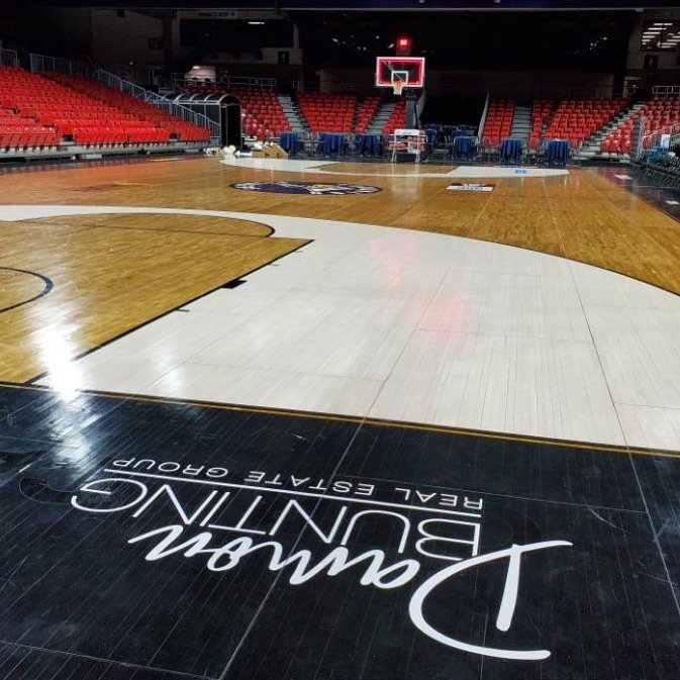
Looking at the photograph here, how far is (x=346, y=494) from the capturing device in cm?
267

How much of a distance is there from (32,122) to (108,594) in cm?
2128

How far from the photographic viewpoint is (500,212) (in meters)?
11.4

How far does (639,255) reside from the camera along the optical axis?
7.82 meters

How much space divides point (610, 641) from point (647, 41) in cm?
3670

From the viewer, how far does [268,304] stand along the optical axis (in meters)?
5.38

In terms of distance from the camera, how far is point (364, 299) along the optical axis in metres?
5.64

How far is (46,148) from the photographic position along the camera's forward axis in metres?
20.4

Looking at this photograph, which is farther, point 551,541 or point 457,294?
point 457,294

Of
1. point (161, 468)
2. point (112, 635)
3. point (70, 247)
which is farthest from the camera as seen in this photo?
point (70, 247)

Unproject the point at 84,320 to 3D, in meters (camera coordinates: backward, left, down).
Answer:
(-4.89, 1.66, -0.12)

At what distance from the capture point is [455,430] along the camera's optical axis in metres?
3.24

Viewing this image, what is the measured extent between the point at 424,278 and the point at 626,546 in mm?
4262

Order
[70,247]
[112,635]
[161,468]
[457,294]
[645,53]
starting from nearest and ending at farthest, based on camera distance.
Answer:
[112,635], [161,468], [457,294], [70,247], [645,53]

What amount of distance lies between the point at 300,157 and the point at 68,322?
23081 mm

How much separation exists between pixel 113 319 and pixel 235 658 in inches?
135

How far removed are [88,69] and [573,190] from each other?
74.9ft

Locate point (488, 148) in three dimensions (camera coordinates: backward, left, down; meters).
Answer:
(-28.92, -5.71, -7.38)

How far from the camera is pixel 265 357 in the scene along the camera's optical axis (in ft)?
13.8

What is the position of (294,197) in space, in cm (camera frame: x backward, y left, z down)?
(-1280, 77, -242)

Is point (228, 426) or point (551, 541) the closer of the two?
point (551, 541)

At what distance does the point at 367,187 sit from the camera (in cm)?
1527

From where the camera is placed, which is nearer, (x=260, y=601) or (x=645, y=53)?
(x=260, y=601)
